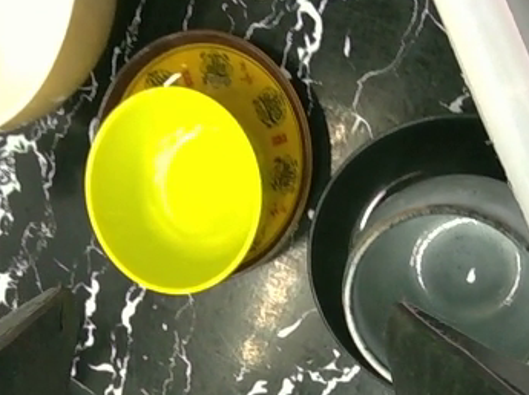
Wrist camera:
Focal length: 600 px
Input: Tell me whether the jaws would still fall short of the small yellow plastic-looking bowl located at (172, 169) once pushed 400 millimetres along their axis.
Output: No
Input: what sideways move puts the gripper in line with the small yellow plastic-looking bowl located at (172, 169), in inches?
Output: 1.3 inches to the left
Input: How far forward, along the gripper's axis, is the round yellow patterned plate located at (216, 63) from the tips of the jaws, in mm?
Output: About 228 millimetres
